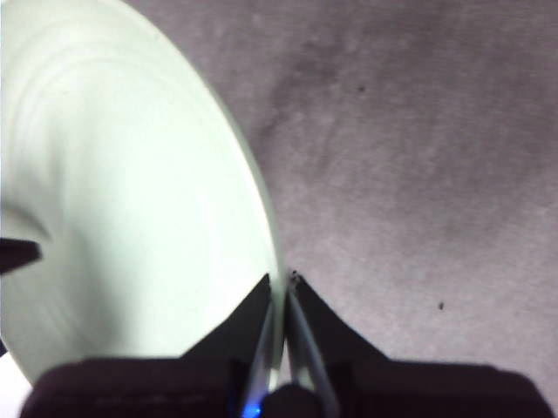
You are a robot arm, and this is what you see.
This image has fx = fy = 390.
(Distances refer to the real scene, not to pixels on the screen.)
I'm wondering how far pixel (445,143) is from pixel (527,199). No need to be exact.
~6 centimeters
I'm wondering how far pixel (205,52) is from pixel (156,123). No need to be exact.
~24 centimeters
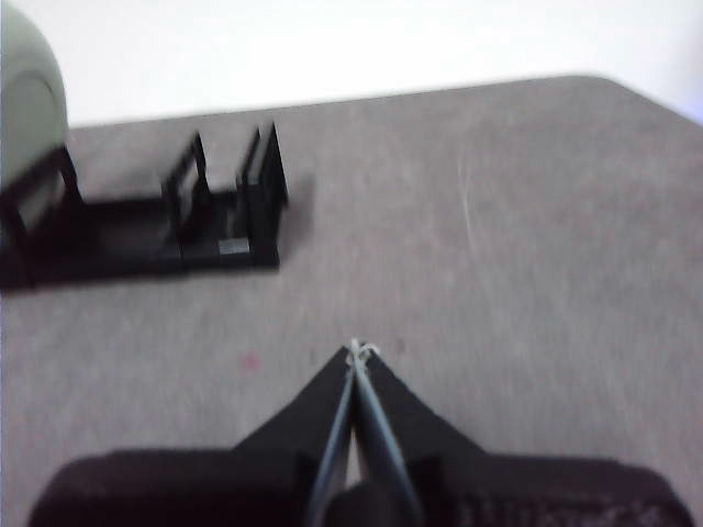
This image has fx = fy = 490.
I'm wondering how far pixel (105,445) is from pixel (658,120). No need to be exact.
~60 centimeters
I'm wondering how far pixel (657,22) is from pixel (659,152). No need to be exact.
~34 centimeters
